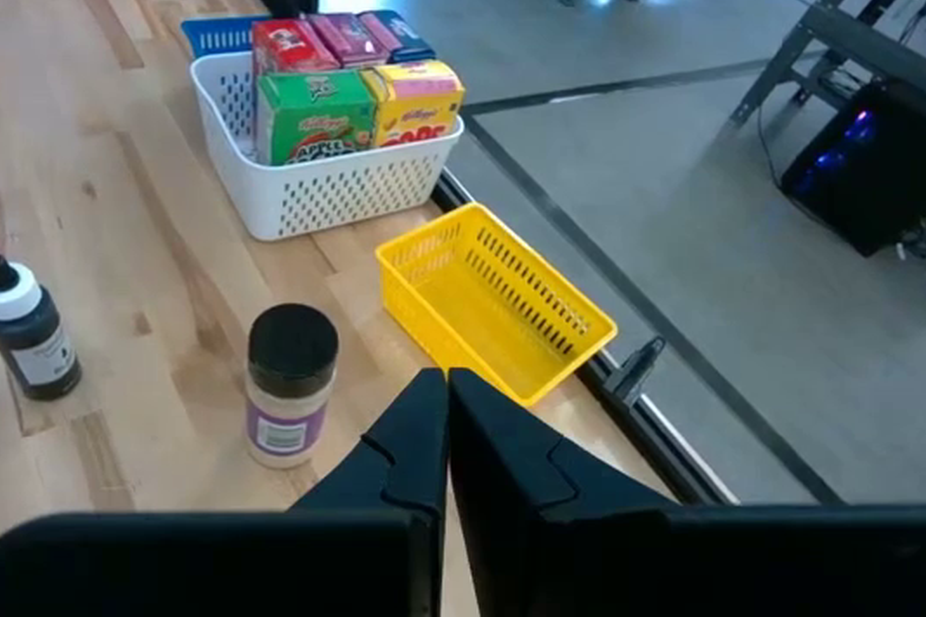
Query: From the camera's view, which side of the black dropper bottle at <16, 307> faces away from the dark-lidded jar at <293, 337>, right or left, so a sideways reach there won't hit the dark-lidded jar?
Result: Left
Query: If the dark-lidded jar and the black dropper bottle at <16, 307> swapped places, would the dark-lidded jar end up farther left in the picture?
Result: Yes
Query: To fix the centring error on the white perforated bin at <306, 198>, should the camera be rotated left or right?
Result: Left
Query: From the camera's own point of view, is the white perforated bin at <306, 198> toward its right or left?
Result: Left
